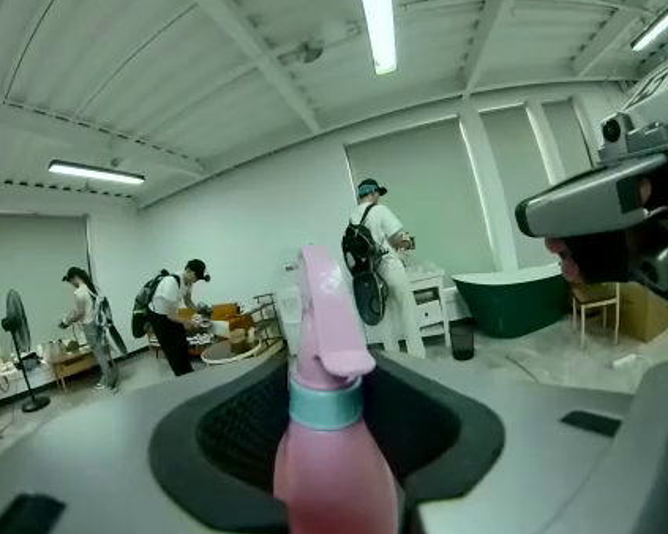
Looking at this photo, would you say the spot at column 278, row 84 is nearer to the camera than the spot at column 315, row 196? Yes
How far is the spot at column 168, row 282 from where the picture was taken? 7.0 feet
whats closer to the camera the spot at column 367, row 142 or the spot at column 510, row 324 The spot at column 510, row 324
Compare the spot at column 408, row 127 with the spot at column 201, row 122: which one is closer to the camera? The spot at column 201, row 122
